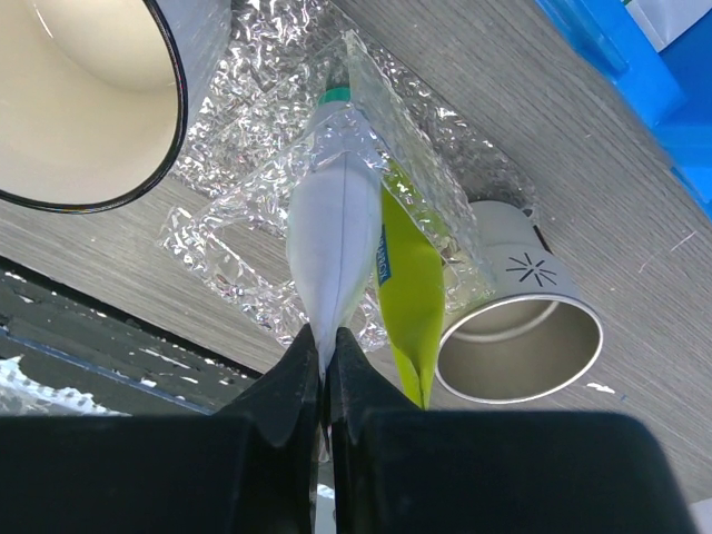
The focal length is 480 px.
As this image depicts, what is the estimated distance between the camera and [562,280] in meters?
0.215

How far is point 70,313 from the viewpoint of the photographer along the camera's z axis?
319 millimetres

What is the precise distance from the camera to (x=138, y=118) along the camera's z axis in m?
0.186

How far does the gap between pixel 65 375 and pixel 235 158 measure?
0.783ft

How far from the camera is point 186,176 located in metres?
0.255

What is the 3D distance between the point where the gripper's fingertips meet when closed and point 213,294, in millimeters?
185

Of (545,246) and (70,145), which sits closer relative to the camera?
(70,145)

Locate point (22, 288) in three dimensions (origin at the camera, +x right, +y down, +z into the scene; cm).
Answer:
(-21.9, 1.4, 30.4)

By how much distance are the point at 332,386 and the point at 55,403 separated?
38.7cm

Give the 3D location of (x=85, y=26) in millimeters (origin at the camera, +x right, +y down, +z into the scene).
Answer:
(-118, -105, 204)

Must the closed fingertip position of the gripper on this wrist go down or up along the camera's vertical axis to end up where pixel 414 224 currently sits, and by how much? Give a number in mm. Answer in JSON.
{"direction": "up", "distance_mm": 36}

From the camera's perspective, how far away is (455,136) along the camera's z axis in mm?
246

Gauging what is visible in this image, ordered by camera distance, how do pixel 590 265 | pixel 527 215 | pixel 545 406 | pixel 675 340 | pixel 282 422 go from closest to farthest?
pixel 282 422 < pixel 527 215 < pixel 590 265 < pixel 675 340 < pixel 545 406

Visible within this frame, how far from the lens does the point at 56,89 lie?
178mm

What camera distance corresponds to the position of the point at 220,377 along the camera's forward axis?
37.1 cm

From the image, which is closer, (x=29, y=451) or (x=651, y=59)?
(x=29, y=451)

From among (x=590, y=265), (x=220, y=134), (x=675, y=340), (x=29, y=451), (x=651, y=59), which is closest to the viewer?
(x=29, y=451)

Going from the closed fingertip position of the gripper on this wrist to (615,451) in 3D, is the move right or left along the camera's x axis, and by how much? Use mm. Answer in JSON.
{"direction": "right", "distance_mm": 27}

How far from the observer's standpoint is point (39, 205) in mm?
148

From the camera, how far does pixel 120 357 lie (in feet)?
1.150

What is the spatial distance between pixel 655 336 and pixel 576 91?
0.213 meters

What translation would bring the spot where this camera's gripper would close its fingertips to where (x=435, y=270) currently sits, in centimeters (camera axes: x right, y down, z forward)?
(3.8, -1.9, 2.3)

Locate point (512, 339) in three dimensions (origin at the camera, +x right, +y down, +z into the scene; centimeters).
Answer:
(8.7, 4.1, 27.4)

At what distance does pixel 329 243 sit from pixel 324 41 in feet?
0.400

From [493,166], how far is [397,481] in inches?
9.69

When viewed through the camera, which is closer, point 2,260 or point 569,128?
point 569,128

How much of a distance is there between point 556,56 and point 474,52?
38 mm
